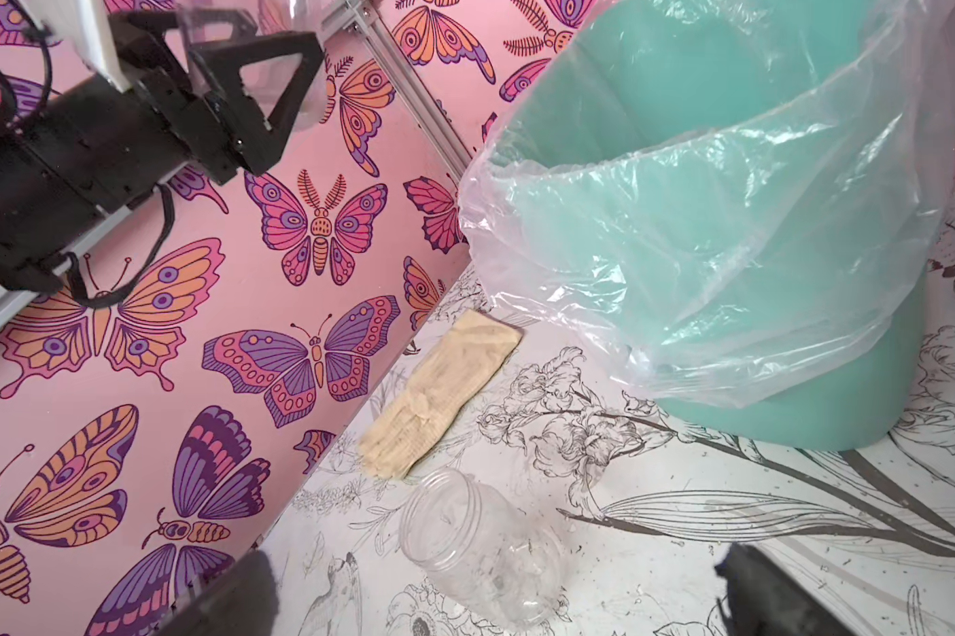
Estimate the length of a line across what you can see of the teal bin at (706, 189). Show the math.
Real span ≈ 22.7 cm
Edge pixels: (517, 108), (948, 194)
Span in the image = sqrt((948 - 517)^2 + (194 - 108)^2) = 439 px
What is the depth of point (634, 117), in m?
0.37
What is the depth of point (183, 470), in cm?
63.5
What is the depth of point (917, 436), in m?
0.29
